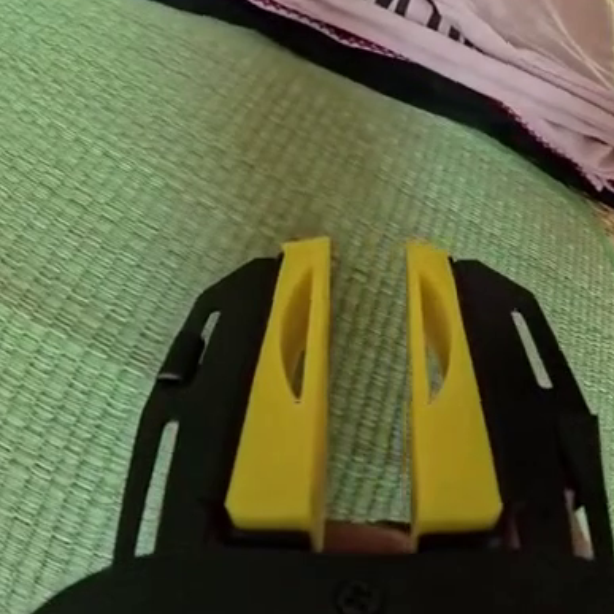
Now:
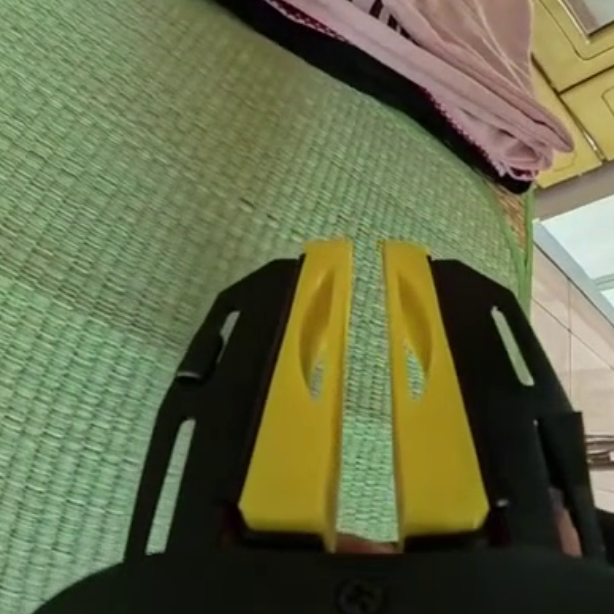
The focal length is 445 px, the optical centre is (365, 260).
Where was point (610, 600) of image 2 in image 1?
on the gripper
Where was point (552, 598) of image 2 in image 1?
on the gripper
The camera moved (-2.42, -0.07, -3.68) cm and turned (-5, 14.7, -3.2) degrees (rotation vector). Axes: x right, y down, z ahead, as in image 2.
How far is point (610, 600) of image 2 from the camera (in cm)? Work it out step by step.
In image 1: it moves with the camera, so can't triangulate
Depth by eye ~ 4.4 cm
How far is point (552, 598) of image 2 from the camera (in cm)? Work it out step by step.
In image 1: it moves with the camera, so can't triangulate
Depth by eye ~ 4.5 cm
